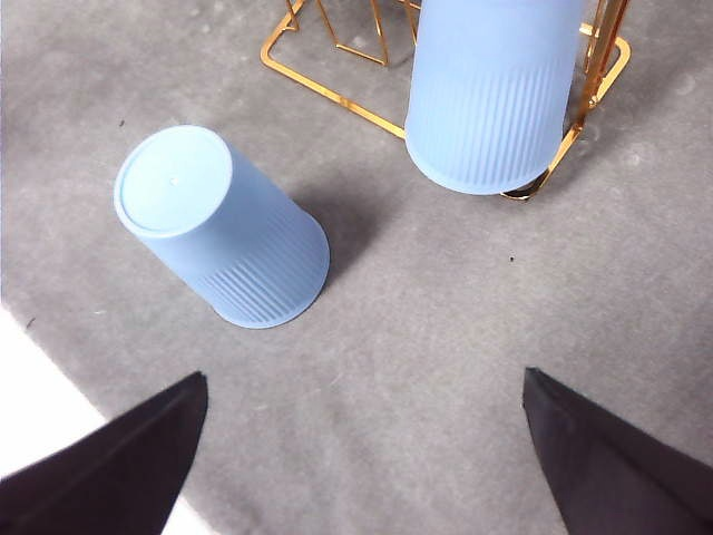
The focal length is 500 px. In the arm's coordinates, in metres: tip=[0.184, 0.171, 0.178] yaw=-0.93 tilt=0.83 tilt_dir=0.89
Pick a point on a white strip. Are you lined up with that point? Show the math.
White strip: at (46, 415)
Spot straight below the gripper: (440, 444)
Offset right in the picture: about -0.240 m
Offset up in the picture: about 0.018 m
Picture right, in the arm's axes = (cos(yaw), sin(yaw)) = (cos(-0.93), sin(-0.93)) = (0.598, -0.802)
Picture up, in the arm's axes = (-sin(yaw), cos(yaw)) = (0.802, 0.598)
Move = offset right * picture right + offset up * picture up = -0.240 * (0.598, -0.802) + 0.018 * (0.802, 0.598) = (-0.129, 0.203) m
Target = tip + move = (0.184, 0.171) + (-0.129, 0.203) = (0.055, 0.374) m
Distance to move = sqrt((-0.129)^2 + 0.203^2) = 0.241 m
Lined up (within 0.02 m)? 0.241 >= 0.02, so no
